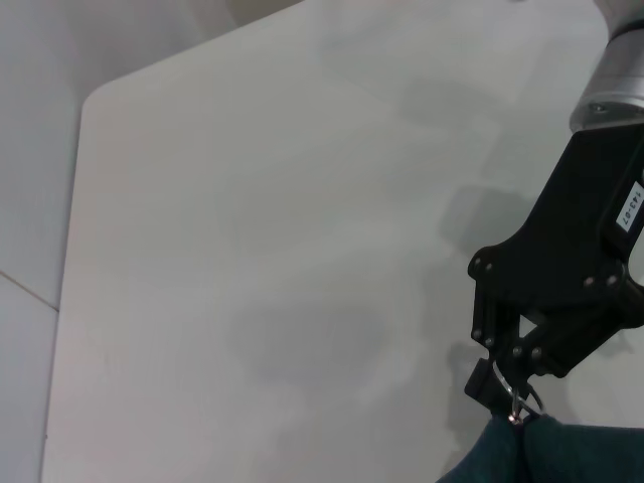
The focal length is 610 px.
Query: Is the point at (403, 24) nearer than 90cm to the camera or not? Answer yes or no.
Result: Yes.
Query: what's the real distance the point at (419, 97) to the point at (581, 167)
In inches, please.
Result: 9.8in.
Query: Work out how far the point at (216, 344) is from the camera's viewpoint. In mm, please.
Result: 432mm.
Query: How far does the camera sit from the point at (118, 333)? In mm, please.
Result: 462mm.
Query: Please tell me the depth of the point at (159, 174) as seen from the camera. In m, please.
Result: 0.542m.
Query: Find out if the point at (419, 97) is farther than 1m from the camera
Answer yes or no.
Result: No.
